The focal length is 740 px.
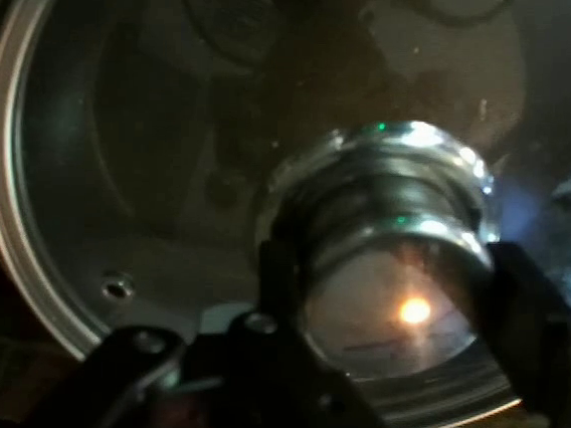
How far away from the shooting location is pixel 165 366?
112 mm

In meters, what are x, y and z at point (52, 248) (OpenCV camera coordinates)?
(-0.059, 0.009, 0.183)

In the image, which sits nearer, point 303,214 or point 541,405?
point 541,405

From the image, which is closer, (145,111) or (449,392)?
(145,111)

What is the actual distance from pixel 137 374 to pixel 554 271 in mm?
133

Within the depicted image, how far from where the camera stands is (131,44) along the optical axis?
0.159 metres

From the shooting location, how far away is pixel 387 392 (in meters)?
0.215

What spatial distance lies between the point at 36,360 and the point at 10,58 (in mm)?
248

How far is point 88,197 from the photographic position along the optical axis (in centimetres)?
17.9

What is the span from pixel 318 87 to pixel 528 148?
0.181 ft

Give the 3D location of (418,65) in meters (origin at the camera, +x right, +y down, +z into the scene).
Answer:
(0.030, -0.033, 0.167)

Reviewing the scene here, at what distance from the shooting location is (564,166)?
7.34 inches

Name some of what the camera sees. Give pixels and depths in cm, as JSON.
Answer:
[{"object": "lid", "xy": [347, 67], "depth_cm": 16.6}, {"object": "knob", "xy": [390, 195], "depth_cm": 15.3}]

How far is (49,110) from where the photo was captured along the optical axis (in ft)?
0.539

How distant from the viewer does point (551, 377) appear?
0.439 feet

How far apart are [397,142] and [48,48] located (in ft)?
0.256

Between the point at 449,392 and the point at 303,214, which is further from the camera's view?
the point at 449,392

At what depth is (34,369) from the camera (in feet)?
1.191
